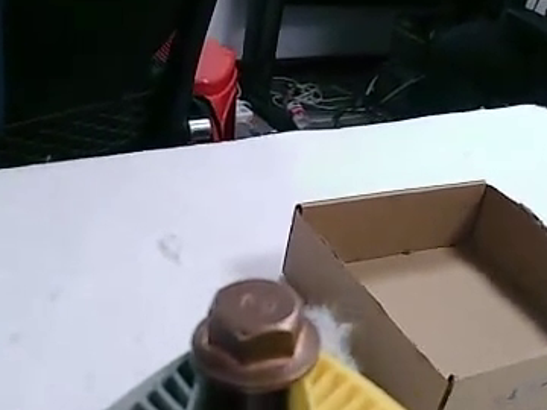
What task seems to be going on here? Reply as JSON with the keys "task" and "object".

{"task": "holding or moving an object, perhaps to place it in a container", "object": "bolt"}

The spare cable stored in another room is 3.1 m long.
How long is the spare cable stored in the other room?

3.1 m

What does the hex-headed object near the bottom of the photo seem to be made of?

It seems to be made of a brownish, copper-coloured metal.

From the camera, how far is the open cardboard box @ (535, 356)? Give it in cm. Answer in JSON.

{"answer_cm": 33.6}

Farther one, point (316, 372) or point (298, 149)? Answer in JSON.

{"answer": "point (298, 149)"}

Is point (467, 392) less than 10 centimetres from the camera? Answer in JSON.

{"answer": false}

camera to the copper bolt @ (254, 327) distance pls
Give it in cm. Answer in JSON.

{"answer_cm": 11.3}

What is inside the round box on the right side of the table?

The box isn't round but has straight sides and corners, and it looks empty.

